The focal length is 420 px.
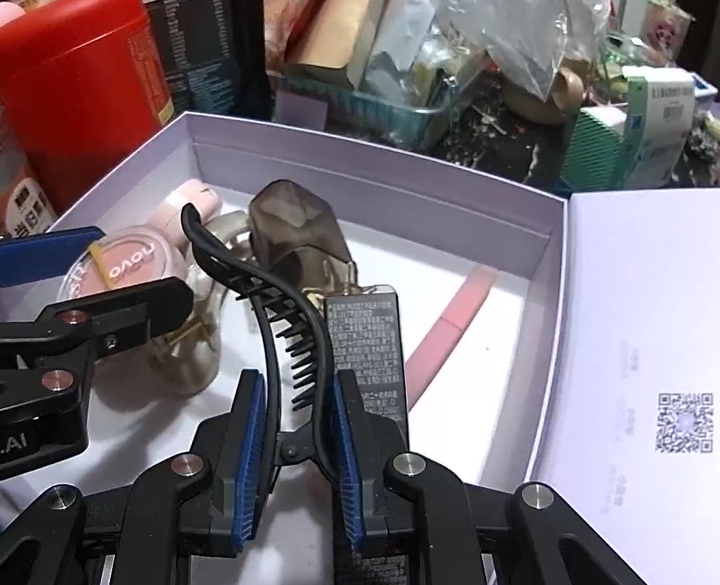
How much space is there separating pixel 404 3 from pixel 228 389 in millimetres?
274

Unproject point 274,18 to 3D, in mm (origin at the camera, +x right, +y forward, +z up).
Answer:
(-59, 271, 210)

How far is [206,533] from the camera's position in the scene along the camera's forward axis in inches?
2.45

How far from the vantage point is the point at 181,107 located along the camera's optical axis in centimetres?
26.9

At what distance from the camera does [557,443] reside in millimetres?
106

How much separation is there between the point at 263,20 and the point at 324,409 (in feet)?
0.900

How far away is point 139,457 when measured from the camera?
0.507 feet

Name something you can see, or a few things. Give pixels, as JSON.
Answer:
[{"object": "black hair clip", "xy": [290, 324]}]

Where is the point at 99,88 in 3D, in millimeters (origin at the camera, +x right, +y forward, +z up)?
(-130, 168, 105)

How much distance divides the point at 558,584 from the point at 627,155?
0.861 ft

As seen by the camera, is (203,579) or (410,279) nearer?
(203,579)

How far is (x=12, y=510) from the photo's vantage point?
0.126 m

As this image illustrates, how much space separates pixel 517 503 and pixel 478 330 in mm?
133

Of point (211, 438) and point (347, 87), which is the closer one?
point (211, 438)

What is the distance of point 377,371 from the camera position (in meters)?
0.134

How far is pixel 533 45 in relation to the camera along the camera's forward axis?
23.1cm

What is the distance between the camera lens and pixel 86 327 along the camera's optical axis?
3.51 inches

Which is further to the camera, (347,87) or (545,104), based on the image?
(545,104)
